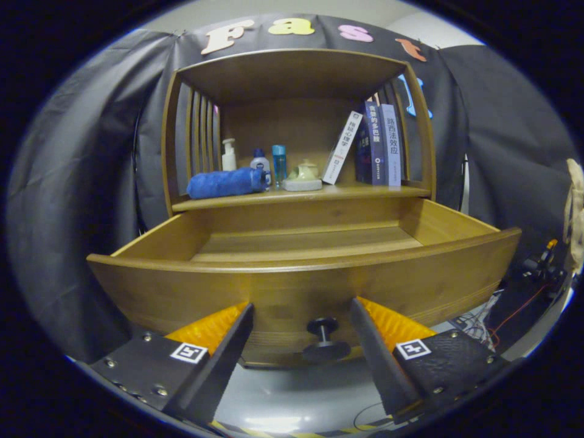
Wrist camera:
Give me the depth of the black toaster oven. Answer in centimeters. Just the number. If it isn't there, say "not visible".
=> not visible
Depth estimate for the point at (x=424, y=138), please. Answer in centimeters. Just the number.
=> 31.8
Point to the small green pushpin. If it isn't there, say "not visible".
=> not visible
Does the photo show a blue towel? True or false?
=> True
